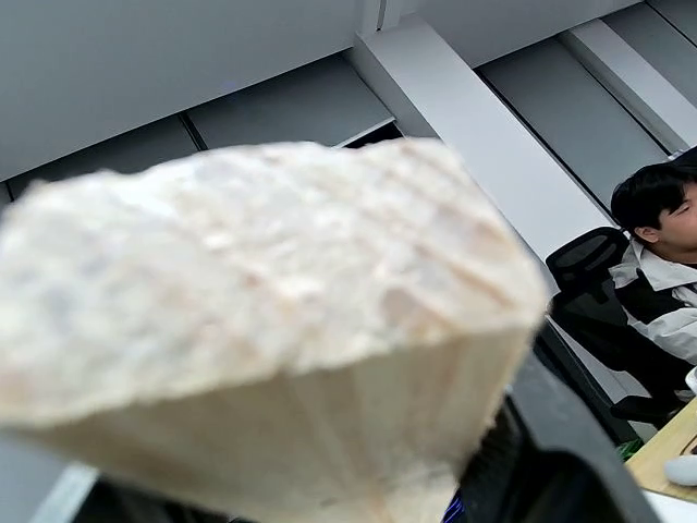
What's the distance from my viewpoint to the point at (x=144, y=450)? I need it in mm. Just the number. 47
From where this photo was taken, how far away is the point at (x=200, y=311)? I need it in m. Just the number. 0.042
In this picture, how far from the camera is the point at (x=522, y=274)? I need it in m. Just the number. 0.042
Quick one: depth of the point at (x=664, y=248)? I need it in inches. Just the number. 36.9
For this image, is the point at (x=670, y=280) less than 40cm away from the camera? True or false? False.
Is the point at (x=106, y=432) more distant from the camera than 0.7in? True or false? True.
